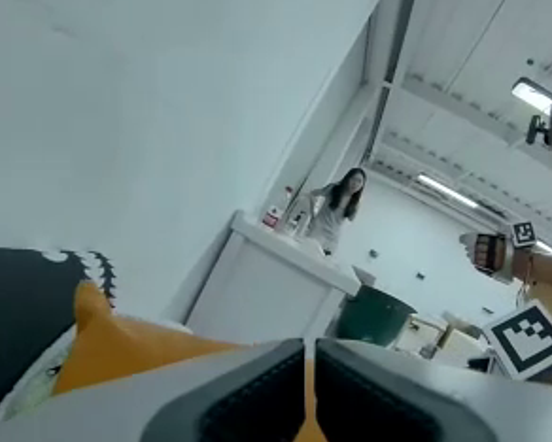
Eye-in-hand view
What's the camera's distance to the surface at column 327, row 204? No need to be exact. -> Roughly 2.3 m
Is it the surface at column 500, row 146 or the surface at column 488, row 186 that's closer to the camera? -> The surface at column 500, row 146
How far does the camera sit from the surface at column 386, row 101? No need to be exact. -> Roughly 3.2 m
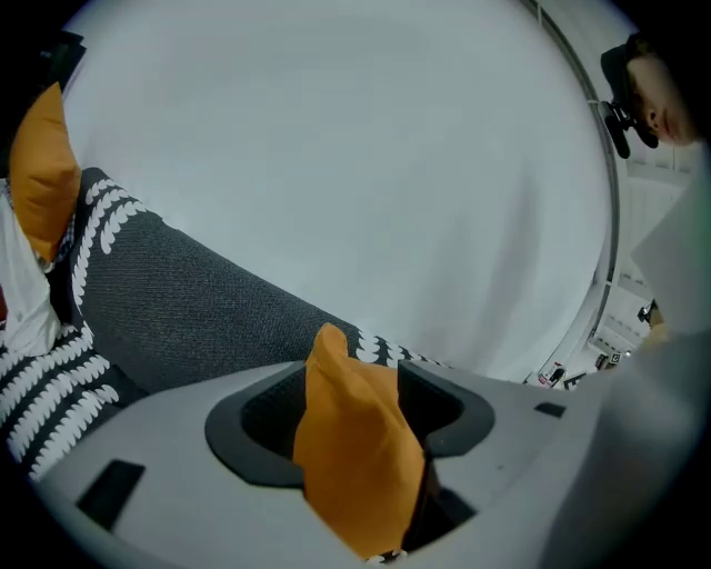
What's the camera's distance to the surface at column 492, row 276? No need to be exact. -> Roughly 0.3 m
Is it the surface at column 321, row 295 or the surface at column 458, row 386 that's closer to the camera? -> The surface at column 458, row 386
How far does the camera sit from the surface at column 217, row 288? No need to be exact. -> Roughly 0.2 m
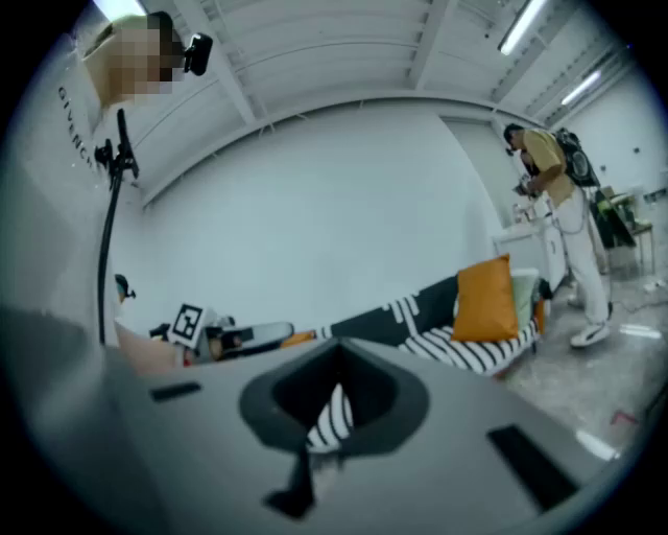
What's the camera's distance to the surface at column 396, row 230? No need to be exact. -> Roughly 1.2 m
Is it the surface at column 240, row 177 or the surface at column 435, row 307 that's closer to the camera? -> The surface at column 435, row 307
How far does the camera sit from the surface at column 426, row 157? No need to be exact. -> Roughly 1.3 m
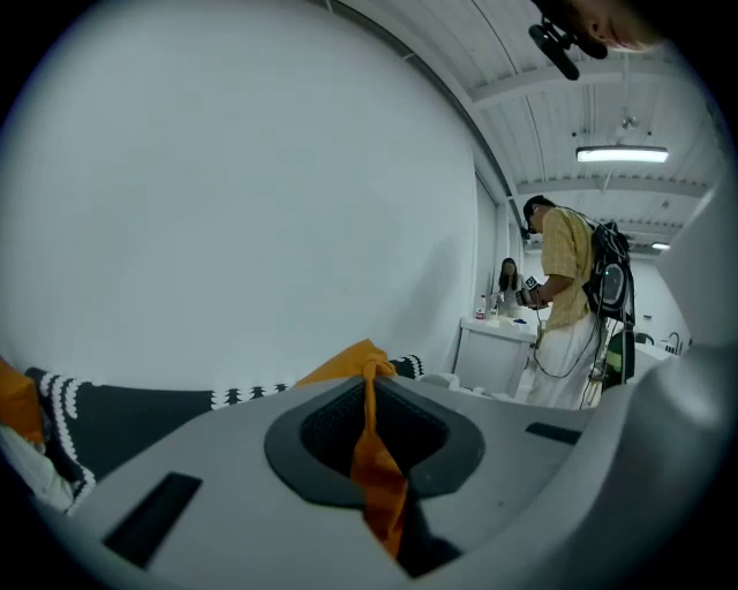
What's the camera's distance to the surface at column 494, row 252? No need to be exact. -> Roughly 2.4 m
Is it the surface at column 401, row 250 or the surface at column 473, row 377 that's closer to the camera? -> The surface at column 401, row 250
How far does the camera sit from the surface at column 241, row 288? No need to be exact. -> Roughly 0.4 m
